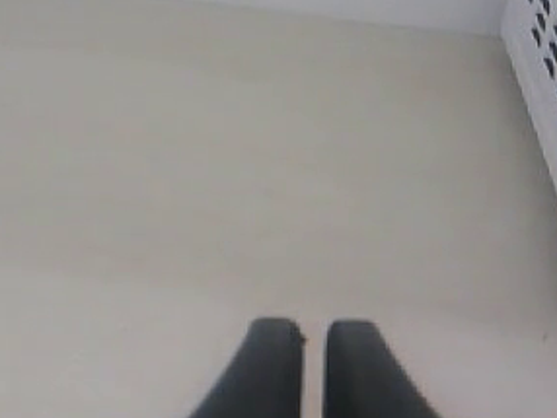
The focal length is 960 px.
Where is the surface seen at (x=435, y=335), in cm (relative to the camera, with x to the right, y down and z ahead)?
(6.5, 5.3, 40.0)

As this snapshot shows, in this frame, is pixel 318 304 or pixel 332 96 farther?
pixel 332 96

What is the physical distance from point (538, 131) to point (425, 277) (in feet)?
0.437

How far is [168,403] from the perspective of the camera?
1.185ft

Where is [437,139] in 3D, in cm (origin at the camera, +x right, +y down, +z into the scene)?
(8.9, -3.9, 52.9)

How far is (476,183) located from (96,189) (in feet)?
0.632

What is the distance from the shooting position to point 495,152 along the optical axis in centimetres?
52.2

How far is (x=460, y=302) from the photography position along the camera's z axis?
1.371 feet

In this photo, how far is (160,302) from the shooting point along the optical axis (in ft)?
1.331

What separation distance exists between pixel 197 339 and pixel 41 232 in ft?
0.323

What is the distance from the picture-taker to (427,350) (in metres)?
0.392

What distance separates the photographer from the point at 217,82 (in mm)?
564

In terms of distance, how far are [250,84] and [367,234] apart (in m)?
0.153

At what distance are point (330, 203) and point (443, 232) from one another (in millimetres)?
57

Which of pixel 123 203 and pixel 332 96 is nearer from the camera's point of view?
pixel 123 203

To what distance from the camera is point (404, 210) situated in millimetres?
470

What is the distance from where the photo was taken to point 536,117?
1.705 ft

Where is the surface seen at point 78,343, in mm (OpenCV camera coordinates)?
(-78, 52, 384)

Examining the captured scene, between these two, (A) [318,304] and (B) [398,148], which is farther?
(B) [398,148]

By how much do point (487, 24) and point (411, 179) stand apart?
0.195m

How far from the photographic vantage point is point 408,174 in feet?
1.633
